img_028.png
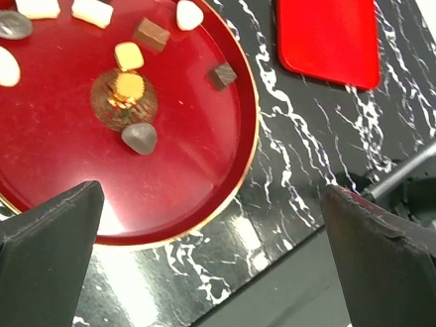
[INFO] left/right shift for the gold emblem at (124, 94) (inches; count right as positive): -3.6
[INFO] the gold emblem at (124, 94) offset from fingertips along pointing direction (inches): 8.0
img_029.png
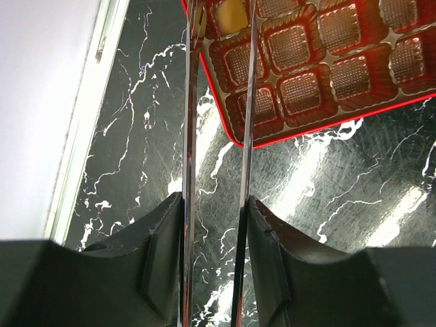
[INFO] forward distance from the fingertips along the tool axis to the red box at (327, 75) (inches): 5.3
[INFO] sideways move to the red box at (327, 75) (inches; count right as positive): 3.9
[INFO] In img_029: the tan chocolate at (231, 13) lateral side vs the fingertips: right
